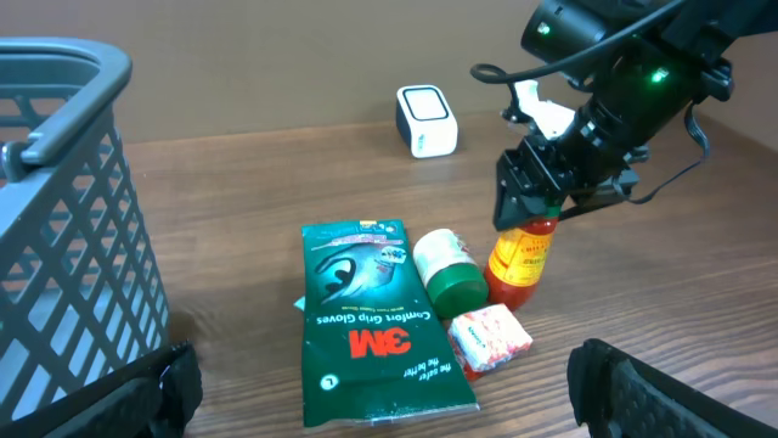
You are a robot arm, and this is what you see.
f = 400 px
Query: Looking at the gripper, is the green lid at (457, 287) off to its left or its right?
Result: right
Query: Is the bottle at (517, 259) right of the gripper or left of it?
Result: right
Query: how far do the fingers have to go forward to get to the bottle at (517, 259)
A rough figure will do.
Result: approx. 29 cm
Query: How much does the wrist need to advance for the fingertips to be even with the green lid at (457, 287)? A rough figure will do.
Result: approx. 27 cm
